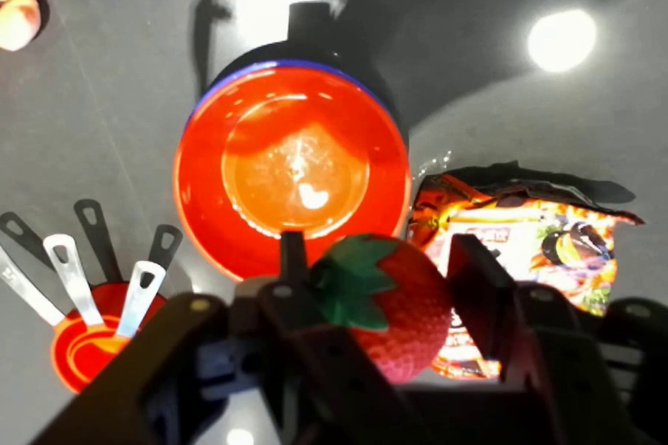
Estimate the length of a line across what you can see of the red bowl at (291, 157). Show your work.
True size: about 13.8 cm
Edge pixels: (175, 199), (395, 125)
Size in pixels = sqrt((395 - 175)^2 + (199 - 125)^2) = 232 px
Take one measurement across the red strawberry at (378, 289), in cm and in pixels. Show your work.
True size: about 4.4 cm
Edge pixels: (334, 245), (438, 349)
Size in pixels = sqrt((438 - 334)^2 + (349 - 245)^2) = 147 px
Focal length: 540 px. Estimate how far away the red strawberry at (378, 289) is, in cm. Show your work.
Depth = focal length * true size / size in pixels = 540 * 4.4 / 147 = 16.2 cm
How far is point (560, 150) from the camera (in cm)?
35.3
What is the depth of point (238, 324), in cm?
11.9
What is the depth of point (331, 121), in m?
0.347
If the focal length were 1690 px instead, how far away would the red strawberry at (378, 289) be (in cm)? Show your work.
Depth = focal length * true size / size in pixels = 1690 * 4.4 / 147 = 50.6 cm
